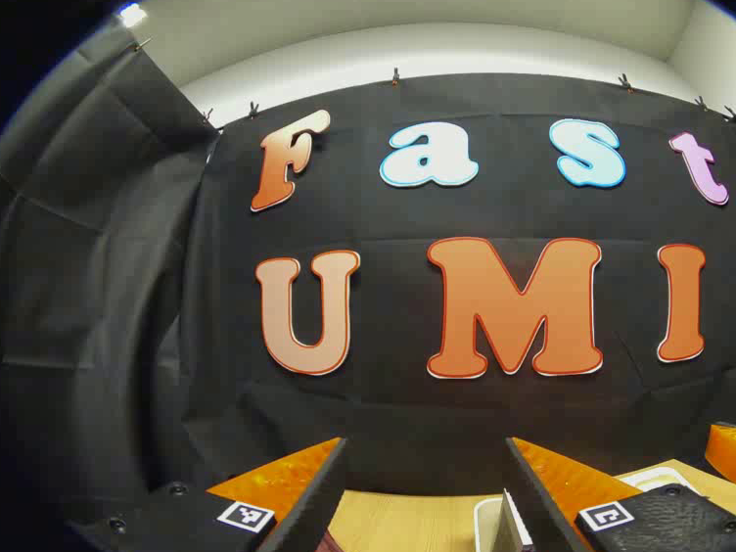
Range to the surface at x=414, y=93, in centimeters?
75.0 centimeters.
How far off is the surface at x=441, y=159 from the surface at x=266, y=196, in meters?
0.484 meters.
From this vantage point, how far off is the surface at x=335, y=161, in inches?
30.7 inches.
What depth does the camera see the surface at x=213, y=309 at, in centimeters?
84.6 centimeters.
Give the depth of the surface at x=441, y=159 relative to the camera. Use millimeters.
689 millimeters.
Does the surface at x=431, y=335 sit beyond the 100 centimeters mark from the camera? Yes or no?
No.
